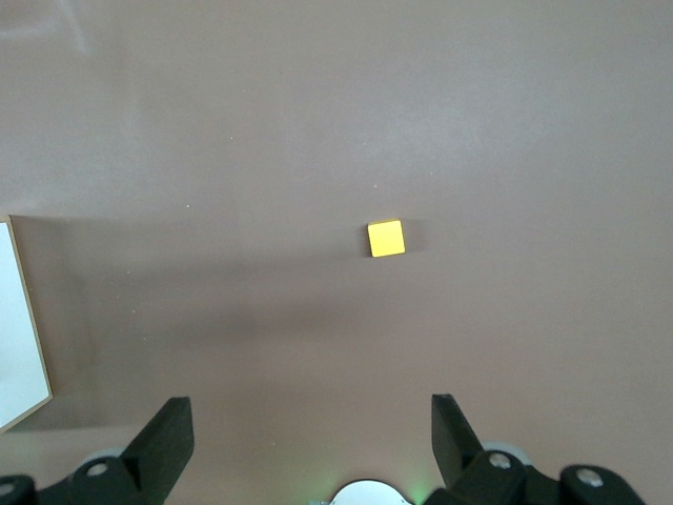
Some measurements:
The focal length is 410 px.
Side to side, the width of the block at (386, 237) is about 0.05 m.
The block at (386, 237) is at a depth of 0.63 m.
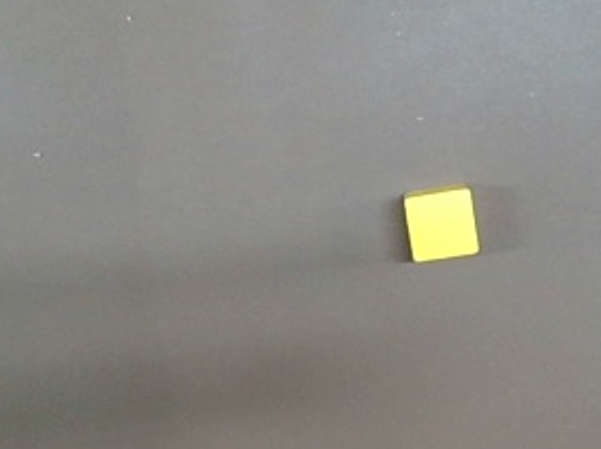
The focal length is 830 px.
The block at (443, 231) is at a depth of 0.63 m.
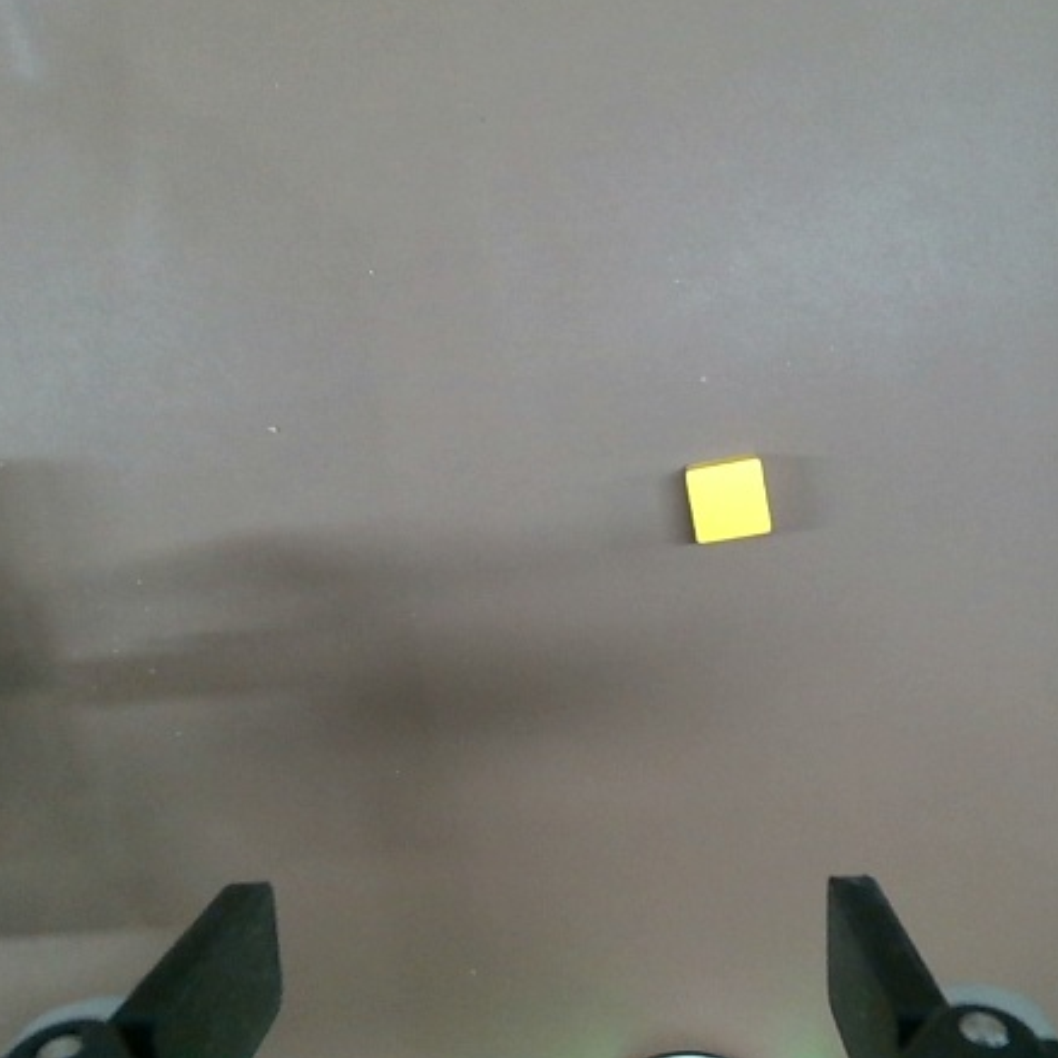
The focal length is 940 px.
The block at (730, 503) is at a depth of 0.63 m.
